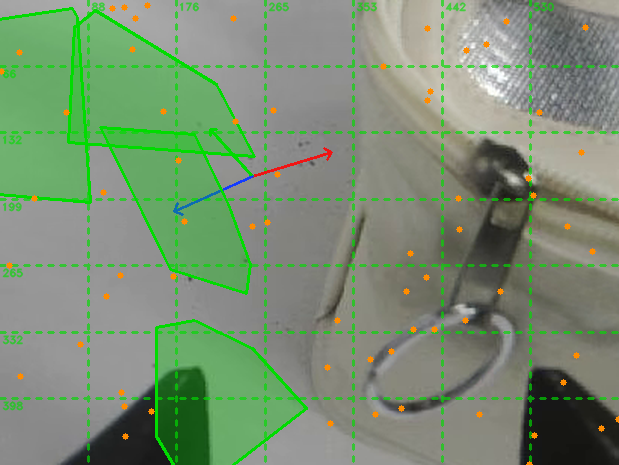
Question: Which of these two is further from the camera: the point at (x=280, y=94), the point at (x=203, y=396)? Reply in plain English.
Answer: The point at (x=280, y=94) is further away.

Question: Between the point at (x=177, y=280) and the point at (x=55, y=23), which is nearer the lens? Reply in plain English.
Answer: The point at (x=177, y=280) is nearer the lens.

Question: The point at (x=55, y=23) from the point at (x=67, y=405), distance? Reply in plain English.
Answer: It's about 18.1 centimetres.

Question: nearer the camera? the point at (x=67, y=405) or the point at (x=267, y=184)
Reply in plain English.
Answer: I'd say the point at (x=67, y=405).

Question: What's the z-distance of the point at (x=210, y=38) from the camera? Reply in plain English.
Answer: It's roughly 35.4 centimetres from the lens.

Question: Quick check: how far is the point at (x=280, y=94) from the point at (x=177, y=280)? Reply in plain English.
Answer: Around 10.0 centimetres.

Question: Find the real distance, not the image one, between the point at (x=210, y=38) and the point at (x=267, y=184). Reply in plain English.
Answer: Roughly 8.6 centimetres in a straight line.

